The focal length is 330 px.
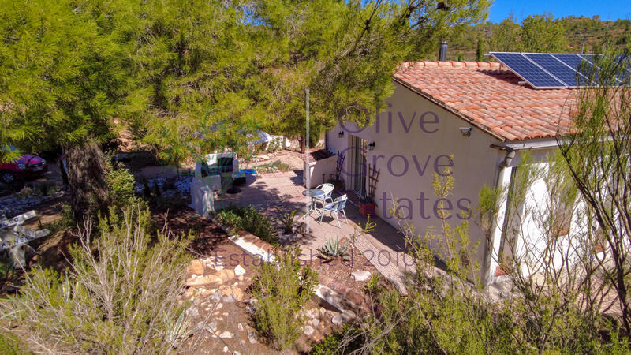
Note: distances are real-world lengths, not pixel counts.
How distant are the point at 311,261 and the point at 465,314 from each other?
3.57 metres

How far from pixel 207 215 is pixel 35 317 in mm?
4749

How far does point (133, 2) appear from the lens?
4688mm

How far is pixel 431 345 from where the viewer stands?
10.7 feet

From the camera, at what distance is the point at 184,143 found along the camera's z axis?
4.70m

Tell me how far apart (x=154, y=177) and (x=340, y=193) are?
7166 millimetres

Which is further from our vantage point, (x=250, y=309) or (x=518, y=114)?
(x=518, y=114)

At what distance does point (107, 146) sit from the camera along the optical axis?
11492 millimetres

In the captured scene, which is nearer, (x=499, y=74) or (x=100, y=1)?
(x=100, y=1)

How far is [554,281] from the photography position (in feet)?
11.2

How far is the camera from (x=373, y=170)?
29.6 ft

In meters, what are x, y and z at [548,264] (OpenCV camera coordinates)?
(2.45, 0.92, 3.48)

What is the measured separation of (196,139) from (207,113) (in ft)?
1.32

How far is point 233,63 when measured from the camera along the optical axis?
5055 mm

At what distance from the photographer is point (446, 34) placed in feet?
19.7

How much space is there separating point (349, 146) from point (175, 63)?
21.4ft

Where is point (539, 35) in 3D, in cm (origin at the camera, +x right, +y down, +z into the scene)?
(1247, -791, 1841)

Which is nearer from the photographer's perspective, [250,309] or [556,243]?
[556,243]

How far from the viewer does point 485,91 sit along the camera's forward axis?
22.6ft

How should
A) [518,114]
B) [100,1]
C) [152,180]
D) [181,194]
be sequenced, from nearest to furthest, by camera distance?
[100,1]
[518,114]
[181,194]
[152,180]

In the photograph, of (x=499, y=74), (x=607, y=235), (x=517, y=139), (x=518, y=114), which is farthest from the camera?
(x=499, y=74)

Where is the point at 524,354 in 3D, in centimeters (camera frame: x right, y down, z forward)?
(184, 156, 291)

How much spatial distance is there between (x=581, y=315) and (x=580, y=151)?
168 centimetres
